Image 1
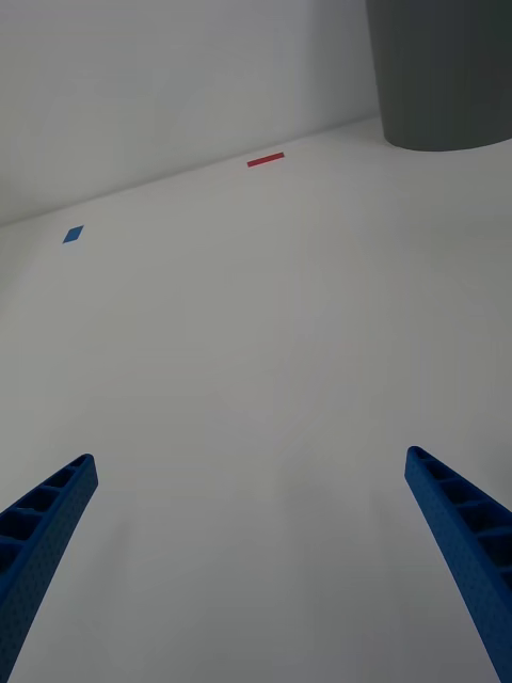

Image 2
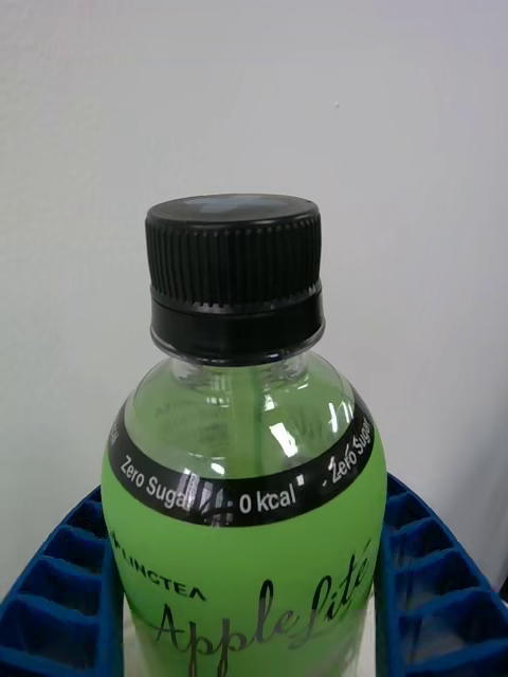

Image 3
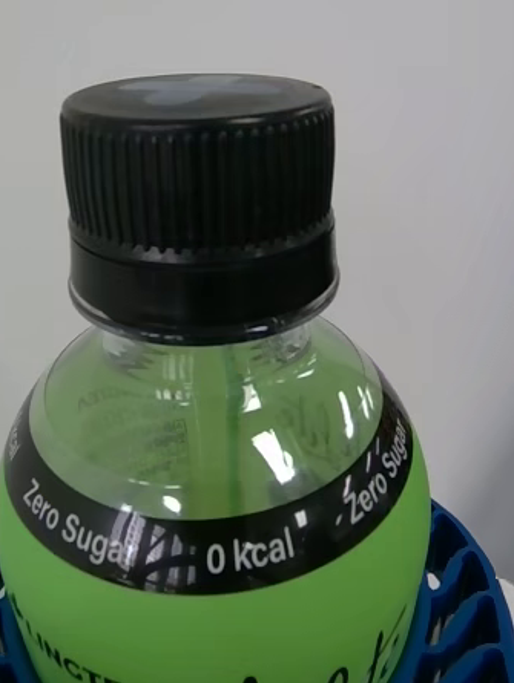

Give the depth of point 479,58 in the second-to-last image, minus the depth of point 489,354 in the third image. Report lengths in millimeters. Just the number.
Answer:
-229
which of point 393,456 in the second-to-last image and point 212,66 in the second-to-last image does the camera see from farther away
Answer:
point 393,456 in the second-to-last image
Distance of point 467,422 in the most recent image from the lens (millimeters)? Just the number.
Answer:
597
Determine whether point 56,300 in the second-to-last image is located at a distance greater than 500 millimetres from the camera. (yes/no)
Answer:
No.
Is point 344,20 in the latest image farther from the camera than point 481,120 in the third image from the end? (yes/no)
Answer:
No.
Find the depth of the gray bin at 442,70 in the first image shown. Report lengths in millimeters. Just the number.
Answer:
360
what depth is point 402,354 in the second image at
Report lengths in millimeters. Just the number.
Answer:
416
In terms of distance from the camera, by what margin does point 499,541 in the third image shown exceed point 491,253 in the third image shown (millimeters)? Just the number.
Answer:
301
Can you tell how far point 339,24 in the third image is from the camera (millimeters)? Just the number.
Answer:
286
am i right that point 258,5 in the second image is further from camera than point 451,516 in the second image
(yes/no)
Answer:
No.
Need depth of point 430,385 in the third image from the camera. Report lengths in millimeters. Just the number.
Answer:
511
